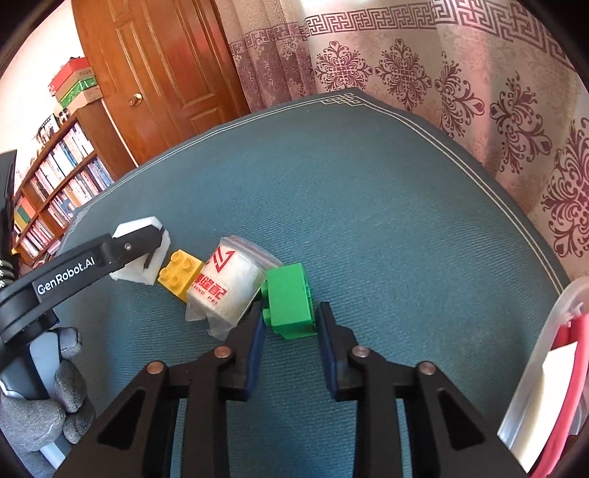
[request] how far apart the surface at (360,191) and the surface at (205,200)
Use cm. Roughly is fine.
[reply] 16 centimetres.
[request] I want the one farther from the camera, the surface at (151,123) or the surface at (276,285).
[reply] The surface at (151,123).
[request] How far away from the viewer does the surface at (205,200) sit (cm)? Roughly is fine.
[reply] 23 centimetres.
